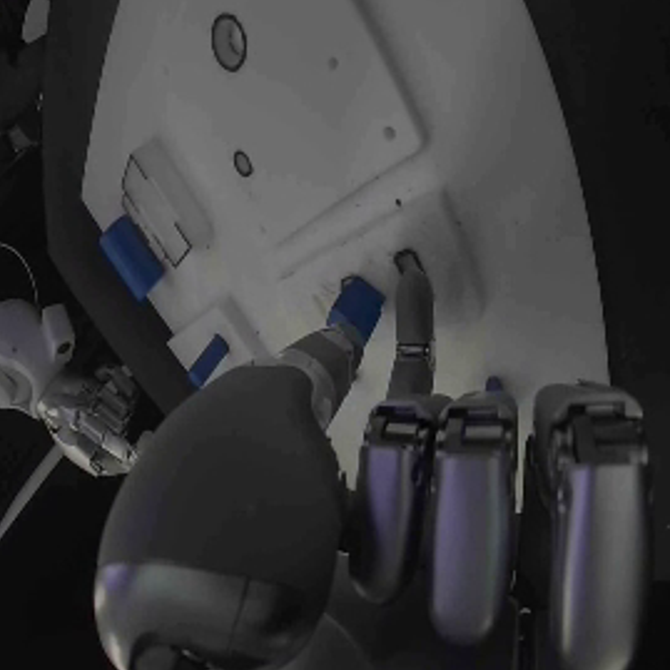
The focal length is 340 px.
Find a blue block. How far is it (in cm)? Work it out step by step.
Pixel: (123, 242)
Endpoints: (111, 227), (151, 284)
Apparent span = √((151 - 111)² + (284 - 227)²) = 70 px
Physical span ≈ 5.5 cm
Distance = focal length · physical span / apparent span = 340 · 5.5 / 70 = 26.7 cm
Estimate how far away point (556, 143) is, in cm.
9.7
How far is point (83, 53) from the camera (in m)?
0.18
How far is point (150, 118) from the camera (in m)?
0.18
